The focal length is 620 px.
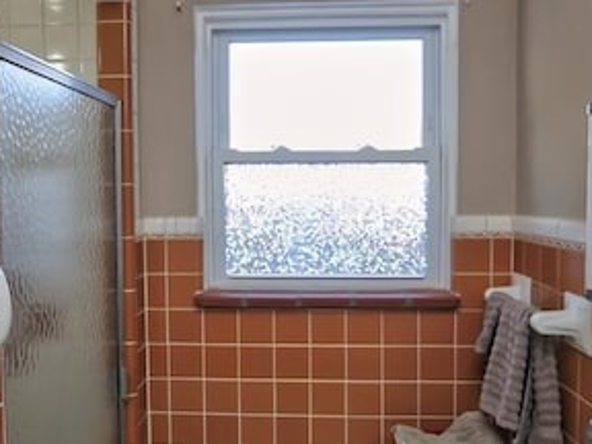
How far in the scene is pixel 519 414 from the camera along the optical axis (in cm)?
160

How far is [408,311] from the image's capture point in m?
1.93

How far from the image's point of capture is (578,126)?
1.49 m

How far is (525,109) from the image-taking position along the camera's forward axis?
1858 mm

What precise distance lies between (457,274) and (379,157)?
447 mm

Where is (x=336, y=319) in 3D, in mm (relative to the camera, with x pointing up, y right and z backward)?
(-307, 124, -1935)

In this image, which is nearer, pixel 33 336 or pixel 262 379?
pixel 33 336

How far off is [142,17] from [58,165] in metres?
0.72

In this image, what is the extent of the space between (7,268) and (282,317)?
948 millimetres

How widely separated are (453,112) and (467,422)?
94 cm

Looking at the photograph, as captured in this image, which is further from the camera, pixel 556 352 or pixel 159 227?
pixel 159 227

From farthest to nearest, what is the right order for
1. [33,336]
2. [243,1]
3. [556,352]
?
1. [243,1]
2. [556,352]
3. [33,336]

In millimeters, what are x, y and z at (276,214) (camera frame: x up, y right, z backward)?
(23, -65, -2019)

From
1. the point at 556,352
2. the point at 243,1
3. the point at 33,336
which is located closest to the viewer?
the point at 33,336

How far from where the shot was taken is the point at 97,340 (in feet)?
5.49

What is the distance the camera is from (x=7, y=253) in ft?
3.85

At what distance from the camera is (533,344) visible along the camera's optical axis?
5.31ft

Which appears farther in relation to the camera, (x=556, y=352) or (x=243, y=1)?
(x=243, y=1)

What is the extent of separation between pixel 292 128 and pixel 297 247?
1.28 ft

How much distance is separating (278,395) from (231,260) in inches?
18.1

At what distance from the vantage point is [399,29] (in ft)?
6.48

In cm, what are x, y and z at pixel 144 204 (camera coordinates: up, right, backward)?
(6, -49, -197)

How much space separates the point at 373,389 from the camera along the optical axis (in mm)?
1941
